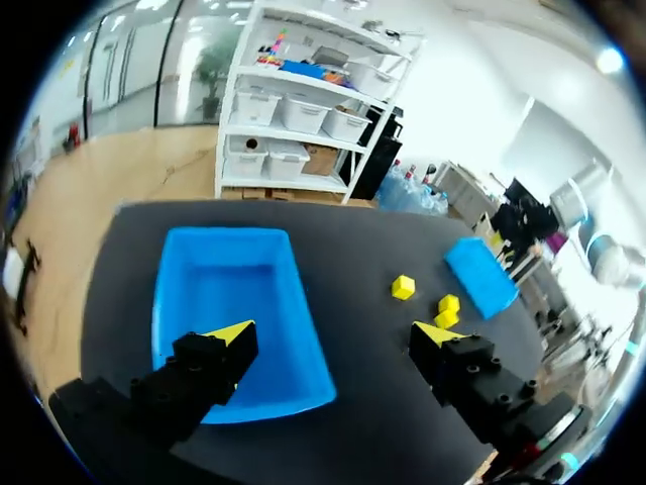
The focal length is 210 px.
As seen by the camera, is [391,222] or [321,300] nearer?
[321,300]

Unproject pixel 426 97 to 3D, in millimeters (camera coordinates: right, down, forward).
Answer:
(1044, -1670, 1769)

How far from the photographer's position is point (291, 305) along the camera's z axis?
253 mm

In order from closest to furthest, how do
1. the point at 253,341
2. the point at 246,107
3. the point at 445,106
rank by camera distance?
the point at 253,341
the point at 246,107
the point at 445,106

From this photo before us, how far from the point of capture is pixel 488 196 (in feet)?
6.305

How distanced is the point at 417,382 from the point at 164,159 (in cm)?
242.9

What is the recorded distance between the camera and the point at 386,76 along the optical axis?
1.104 metres

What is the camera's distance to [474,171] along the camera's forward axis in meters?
2.703

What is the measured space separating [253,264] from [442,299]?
0.377 meters

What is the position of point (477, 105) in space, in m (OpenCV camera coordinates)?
(1.965, -1.918, 1.887)

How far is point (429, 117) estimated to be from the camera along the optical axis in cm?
197.1

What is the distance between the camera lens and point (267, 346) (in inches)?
9.59

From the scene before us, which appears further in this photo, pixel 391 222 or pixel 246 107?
pixel 246 107

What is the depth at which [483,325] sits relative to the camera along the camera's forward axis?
1.345 ft

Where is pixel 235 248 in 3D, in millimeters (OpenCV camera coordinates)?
(-137, 1, 278)

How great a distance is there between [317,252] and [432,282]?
0.907ft

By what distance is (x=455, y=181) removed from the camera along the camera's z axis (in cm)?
264.4

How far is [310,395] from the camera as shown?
8.03 inches

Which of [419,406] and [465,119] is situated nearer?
[419,406]

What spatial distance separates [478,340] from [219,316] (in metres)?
0.280

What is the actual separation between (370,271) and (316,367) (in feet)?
0.807

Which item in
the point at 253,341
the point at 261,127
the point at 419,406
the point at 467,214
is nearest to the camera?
the point at 253,341

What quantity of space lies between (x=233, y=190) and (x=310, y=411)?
5.270 feet
